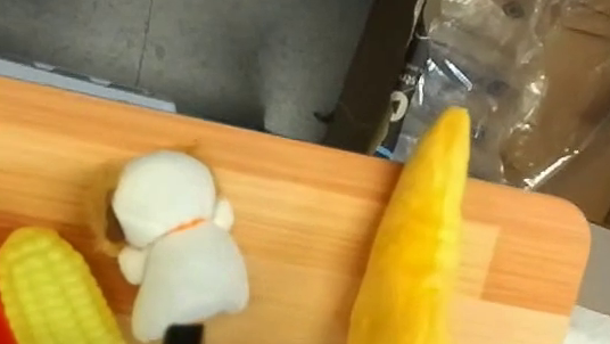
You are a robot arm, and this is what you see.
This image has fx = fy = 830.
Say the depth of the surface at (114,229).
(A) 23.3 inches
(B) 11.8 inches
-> B
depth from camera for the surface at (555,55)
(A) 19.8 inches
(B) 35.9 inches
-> B
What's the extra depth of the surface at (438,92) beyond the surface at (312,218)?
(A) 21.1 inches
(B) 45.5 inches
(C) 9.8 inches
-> A
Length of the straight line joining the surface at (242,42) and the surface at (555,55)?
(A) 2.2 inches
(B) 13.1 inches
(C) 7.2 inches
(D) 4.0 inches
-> B
